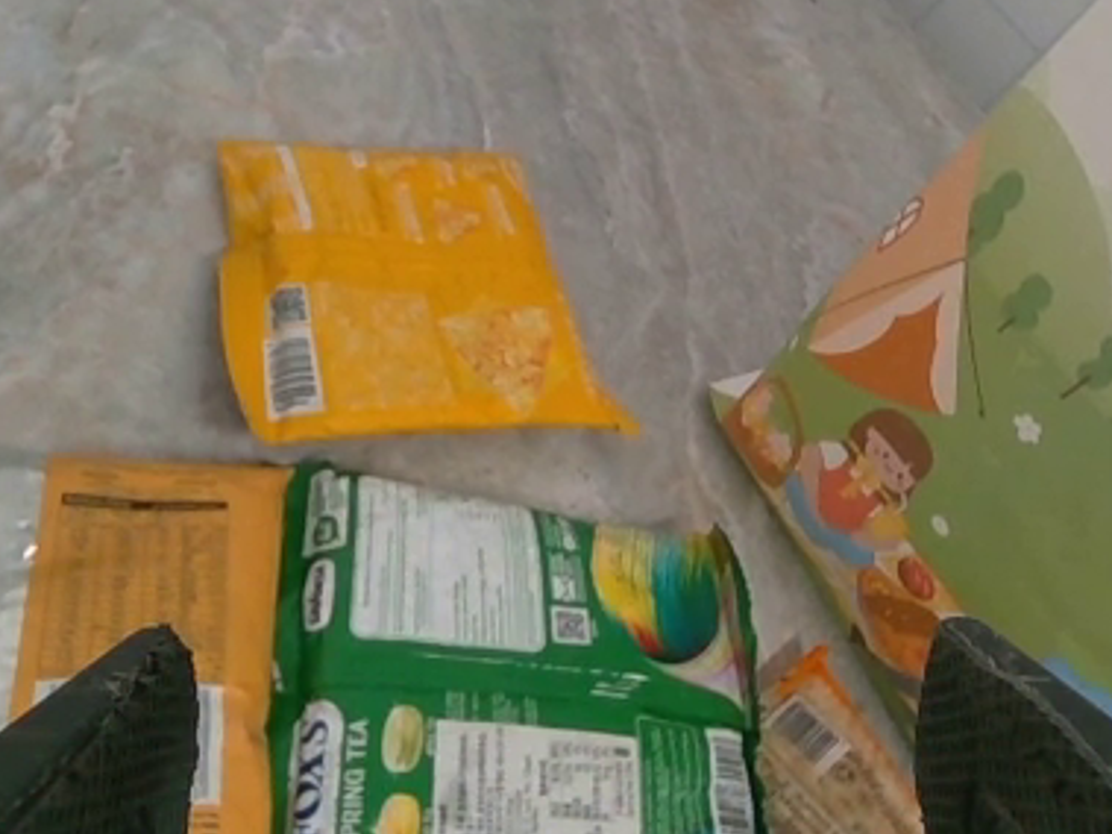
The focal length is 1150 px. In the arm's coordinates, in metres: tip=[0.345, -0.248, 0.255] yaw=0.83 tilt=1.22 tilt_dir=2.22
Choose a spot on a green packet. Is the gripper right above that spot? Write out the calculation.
Green packet: pixel (517, 723)
Where the gripper would land: below the image
Offset right in the image ~ 0.090 m
Offset up in the image ~ 0.078 m
Image right, in the arm's axes = (cos(yaw), sin(yaw)) = (cos(0.83), sin(0.83)) = (0.675, 0.738)
Image up, in the arm's axes = (-sin(yaw), cos(yaw)) = (-0.738, 0.675)
Move = offset right * image right + offset up * image up = 0.090 * (0.675, 0.738) + 0.078 * (-0.738, 0.675) = (0.003, 0.119) m
Target = tip + move = (0.345, -0.248) + (0.003, 0.119) = (0.348, -0.129) m
Distance to move = sqrt(0.003**2 + 0.119**2) = 0.119 m
Lined up (within 0.02 m)? 0.119 >= 0.02, so no
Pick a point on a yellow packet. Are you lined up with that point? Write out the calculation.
Yellow packet: pixel (391, 298)
Where the gripper would land: below the image
Offset right in the image ~ 0.042 m
Offset up in the image ~ 0.218 m
Image right, in the arm's axes = (cos(yaw), sin(yaw)) = (cos(0.83), sin(0.83)) = (0.675, 0.738)
Image up, in the arm's axes = (-sin(yaw), cos(yaw)) = (-0.738, 0.675)
Move = offset right * image right + offset up * image up = 0.042 * (0.675, 0.738) + 0.218 * (-0.738, 0.675) = (-0.133, 0.178) m
Target = tip + move = (0.345, -0.248) + (-0.133, 0.178) = (0.212, -0.070) m
Distance to move = sqrt((-0.133)**2 + 0.178**2) = 0.222 m
Lined up (within 0.02 m)? 0.222 >= 0.02, so no
